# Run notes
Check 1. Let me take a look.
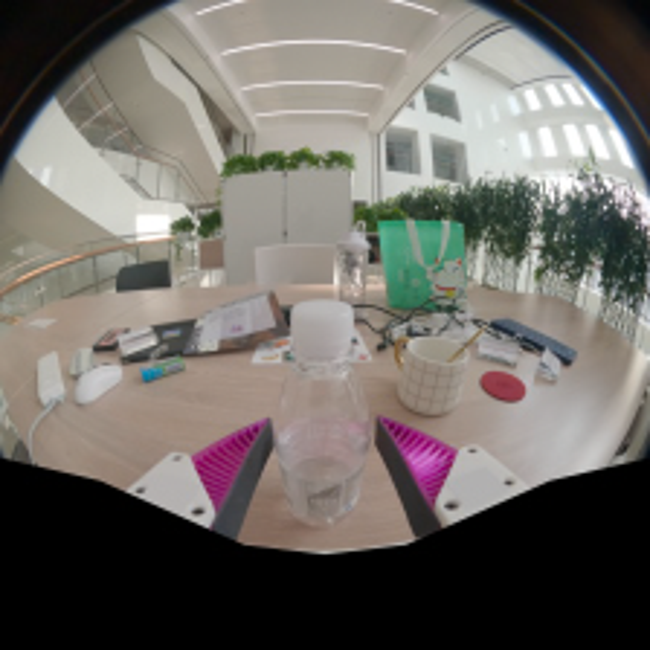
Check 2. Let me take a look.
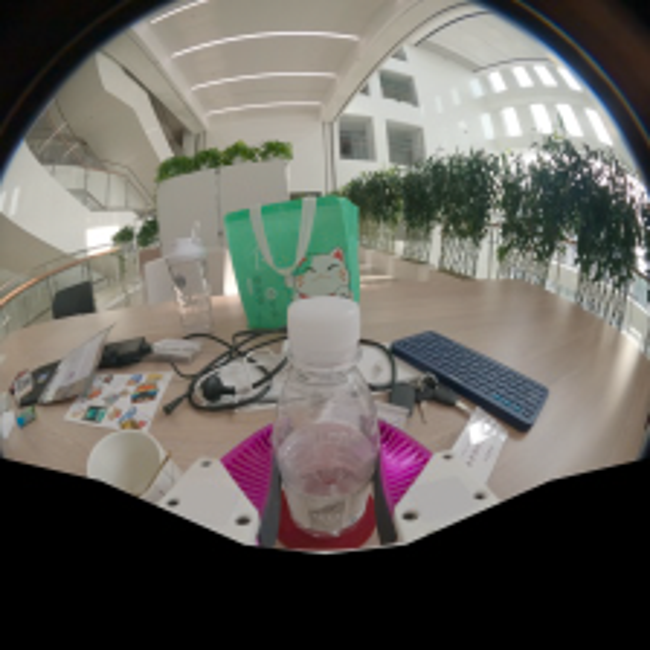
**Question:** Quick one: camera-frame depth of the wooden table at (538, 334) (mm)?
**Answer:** Around 447 mm.

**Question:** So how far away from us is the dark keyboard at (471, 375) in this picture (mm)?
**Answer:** The depth is 310 mm.

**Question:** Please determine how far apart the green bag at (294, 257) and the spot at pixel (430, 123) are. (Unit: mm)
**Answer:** Close to 7753 mm.

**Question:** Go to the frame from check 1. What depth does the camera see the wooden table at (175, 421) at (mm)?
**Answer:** That's 261 mm.

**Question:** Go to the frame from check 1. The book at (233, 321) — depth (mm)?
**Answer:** Approximately 539 mm.

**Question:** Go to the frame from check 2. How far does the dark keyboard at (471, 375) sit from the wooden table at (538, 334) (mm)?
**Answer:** Approximately 339 mm.

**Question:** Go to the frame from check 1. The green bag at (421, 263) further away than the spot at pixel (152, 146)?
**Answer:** no

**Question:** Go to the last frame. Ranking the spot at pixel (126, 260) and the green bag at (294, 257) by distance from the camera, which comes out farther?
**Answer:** It's the spot at pixel (126, 260).

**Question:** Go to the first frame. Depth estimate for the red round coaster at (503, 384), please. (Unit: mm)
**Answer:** Around 334 mm.

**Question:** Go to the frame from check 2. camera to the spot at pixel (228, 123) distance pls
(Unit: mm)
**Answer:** Estimated at 5551 mm.

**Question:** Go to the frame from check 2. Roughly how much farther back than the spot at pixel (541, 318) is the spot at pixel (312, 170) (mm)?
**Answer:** Close to 5909 mm.

